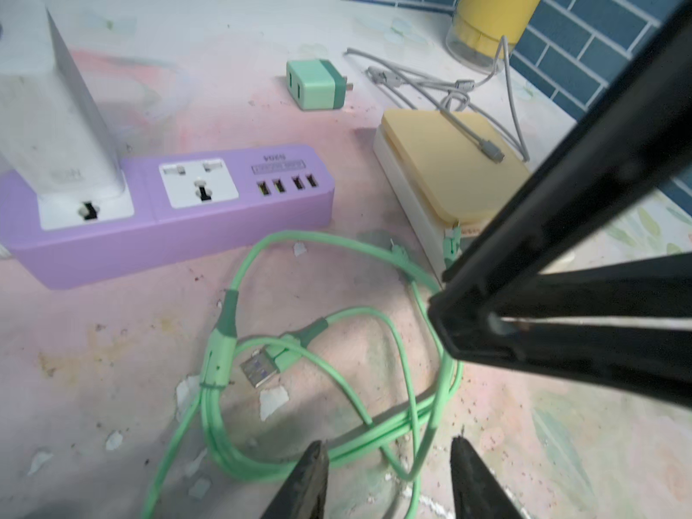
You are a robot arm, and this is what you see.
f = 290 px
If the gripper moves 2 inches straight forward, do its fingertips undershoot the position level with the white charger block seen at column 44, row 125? yes
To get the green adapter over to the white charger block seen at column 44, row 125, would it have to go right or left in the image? left
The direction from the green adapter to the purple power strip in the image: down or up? down
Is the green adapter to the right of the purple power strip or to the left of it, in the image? right
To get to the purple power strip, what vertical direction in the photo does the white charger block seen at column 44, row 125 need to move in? down
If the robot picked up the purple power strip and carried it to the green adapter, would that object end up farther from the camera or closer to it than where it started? farther
